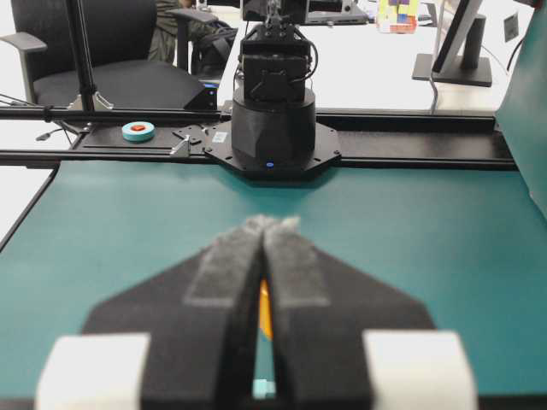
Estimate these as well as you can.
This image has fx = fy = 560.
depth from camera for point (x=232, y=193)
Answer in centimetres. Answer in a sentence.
From the lens, point (x=232, y=193) is about 72.2 cm away.

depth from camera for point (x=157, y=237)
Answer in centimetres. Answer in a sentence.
From the lens, point (x=157, y=237) is about 63.2 cm away.

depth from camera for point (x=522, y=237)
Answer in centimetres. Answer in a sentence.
From the lens, point (x=522, y=237) is about 66.3 cm away.

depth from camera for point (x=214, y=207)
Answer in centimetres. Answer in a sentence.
From the lens, point (x=214, y=207) is about 69.2 cm away.

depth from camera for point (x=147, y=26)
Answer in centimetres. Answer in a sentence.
From the lens, point (x=147, y=26) is about 191.8 cm away.

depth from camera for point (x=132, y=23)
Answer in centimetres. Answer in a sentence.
From the lens, point (x=132, y=23) is about 186.6 cm away.

